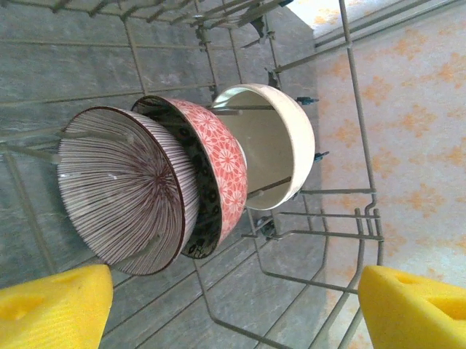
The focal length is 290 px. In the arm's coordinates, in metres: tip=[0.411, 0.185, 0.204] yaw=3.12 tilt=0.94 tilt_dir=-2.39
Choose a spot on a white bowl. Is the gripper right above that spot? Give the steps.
White bowl: at (269, 137)
Going straight down, the gripper lands at: (82, 243)
Gap right in the image ≈ 0.146 m
Gap up in the image ≈ 0.095 m
Image right, in the arm's axes = (cos(yaw), sin(yaw)) = (cos(3.12), sin(3.12)) = (-1.000, 0.022)
Image up, in the arm's axes = (-sin(yaw), cos(yaw)) = (-0.022, -1.000)
Move = gap right * image right + gap up * image up = 0.146 * (-1.000, 0.022) + 0.095 * (-0.022, -1.000) = (-0.148, -0.092) m
Target = tip + move = (0.411, 0.185) + (-0.148, -0.092) = (0.263, 0.093) m
Distance to move = sqrt((-0.148)^2 + (-0.092)^2) = 0.174 m
Lined up (within 0.02 m)? 0.174 >= 0.02, so no
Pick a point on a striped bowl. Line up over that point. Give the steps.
Striped bowl: at (128, 190)
Going straight down, the gripper lands at: (82, 243)
Gap right in the image ≈ 0.028 m
Gap up in the image ≈ 0.040 m
Image right, in the arm's axes = (cos(yaw), sin(yaw)) = (cos(3.12), sin(3.12)) = (-1.000, 0.022)
Image up, in the arm's axes = (-sin(yaw), cos(yaw)) = (-0.022, -1.000)
Move = gap right * image right + gap up * image up = 0.028 * (-1.000, 0.022) + 0.040 * (-0.022, -1.000) = (-0.029, -0.039) m
Target = tip + move = (0.411, 0.185) + (-0.029, -0.039) = (0.382, 0.146) m
Distance to move = sqrt((-0.029)^2 + (-0.039)^2) = 0.049 m
Lined up before the move (within 0.02 m)? 0.049 >= 0.02, so no
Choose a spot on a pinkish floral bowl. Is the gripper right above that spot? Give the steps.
Pinkish floral bowl: at (206, 139)
Going straight down, the gripper lands at: (82, 243)
Gap right in the image ≈ 0.028 m
Gap up in the image ≈ 0.062 m
Image right, in the arm's axes = (cos(yaw), sin(yaw)) = (cos(3.12), sin(3.12)) = (-1.000, 0.022)
Image up, in the arm's axes = (-sin(yaw), cos(yaw)) = (-0.022, -1.000)
Move = gap right * image right + gap up * image up = 0.028 * (-1.000, 0.022) + 0.062 * (-0.022, -1.000) = (-0.029, -0.061) m
Target = tip + move = (0.411, 0.185) + (-0.029, -0.061) = (0.382, 0.124) m
Distance to move = sqrt((-0.029)^2 + (-0.061)^2) = 0.068 m
Lined up (within 0.02 m)? 0.068 >= 0.02, so no
